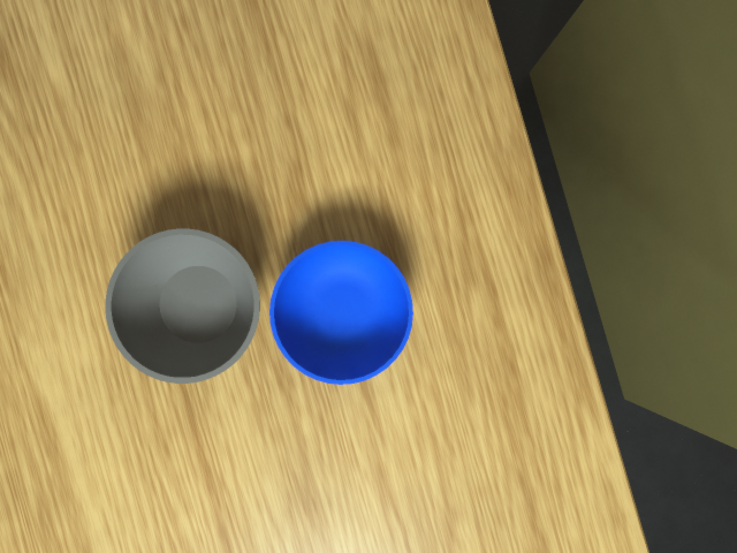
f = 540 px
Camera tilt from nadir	1°
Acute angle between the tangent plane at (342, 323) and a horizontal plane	0°
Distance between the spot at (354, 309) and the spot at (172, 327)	0.132 m
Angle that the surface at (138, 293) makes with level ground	54°
